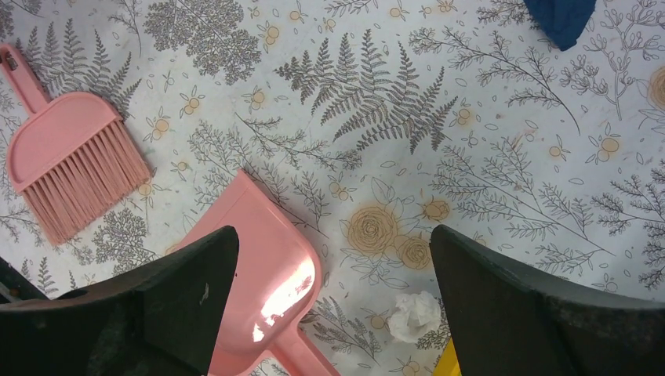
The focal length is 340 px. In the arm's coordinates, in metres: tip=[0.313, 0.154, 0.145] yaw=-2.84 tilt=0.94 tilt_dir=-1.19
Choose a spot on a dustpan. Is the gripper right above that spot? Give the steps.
Dustpan: pixel (275, 287)
Going straight down, the gripper lands at: (354, 222)
Gap right in the image: about -0.069 m
Gap up in the image: about -0.057 m
Image right, in the arm's axes = (cos(yaw), sin(yaw)) = (cos(-2.84), sin(-2.84)) = (-0.955, -0.297)
Image up, in the arm's axes = (-sin(yaw), cos(yaw)) = (0.297, -0.955)
Move = gap right * image right + gap up * image up = -0.069 * (-0.955, -0.297) + (-0.057) * (0.297, -0.955) = (0.049, 0.075) m
New position = tip + move = (0.313, 0.154) + (0.049, 0.075) = (0.362, 0.229) m
Distance to move = sqrt(0.049^2 + 0.075^2) = 0.090 m
Lined up (within 0.02 m)? 0.090 >= 0.02, so no
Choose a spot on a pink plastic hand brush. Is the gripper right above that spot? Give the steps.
Pink plastic hand brush: pixel (77, 166)
Going straight down, the gripper lands at: (354, 222)
Gap right in the image: about -0.255 m
Gap up in the image: about 0.051 m
Image right, in the arm's axes = (cos(yaw), sin(yaw)) = (cos(-2.84), sin(-2.84)) = (-0.955, -0.297)
Image up, in the arm's axes = (-sin(yaw), cos(yaw)) = (0.297, -0.955)
Move = gap right * image right + gap up * image up = -0.255 * (-0.955, -0.297) + 0.051 * (0.297, -0.955) = (0.259, 0.027) m
New position = tip + move = (0.313, 0.154) + (0.259, 0.027) = (0.572, 0.181) m
Distance to move = sqrt(0.259^2 + 0.027^2) = 0.260 m
Lined up (within 0.02 m)? 0.260 >= 0.02, so no
